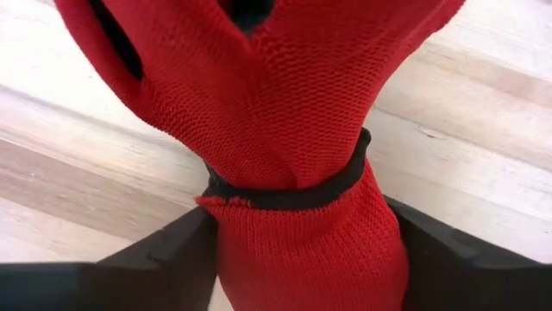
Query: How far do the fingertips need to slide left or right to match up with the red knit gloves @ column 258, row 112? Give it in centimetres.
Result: left by 1.4
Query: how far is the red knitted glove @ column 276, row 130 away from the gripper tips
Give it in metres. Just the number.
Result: 0.049
